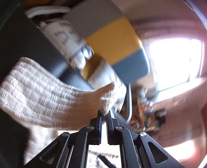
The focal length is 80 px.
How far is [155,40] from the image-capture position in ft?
1.930

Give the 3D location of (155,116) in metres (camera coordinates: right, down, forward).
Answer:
(1.598, 0.789, 1.995)

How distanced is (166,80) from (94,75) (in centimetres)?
138.3

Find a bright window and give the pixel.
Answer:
(174, 62)

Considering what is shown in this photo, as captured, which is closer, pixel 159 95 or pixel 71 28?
pixel 71 28

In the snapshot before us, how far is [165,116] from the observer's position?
1.870 meters

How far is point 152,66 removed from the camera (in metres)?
0.989

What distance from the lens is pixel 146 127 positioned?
1525 millimetres

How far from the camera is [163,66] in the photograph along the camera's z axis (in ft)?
3.168

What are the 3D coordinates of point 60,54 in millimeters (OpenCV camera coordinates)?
(-148, -124, 229)

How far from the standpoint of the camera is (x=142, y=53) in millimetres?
650

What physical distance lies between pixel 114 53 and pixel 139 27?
41.6cm

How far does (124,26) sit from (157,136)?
308.5 centimetres

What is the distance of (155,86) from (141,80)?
0.356 metres

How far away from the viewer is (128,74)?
81.1 centimetres

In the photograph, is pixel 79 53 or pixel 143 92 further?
pixel 143 92

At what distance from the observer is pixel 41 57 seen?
16.6cm
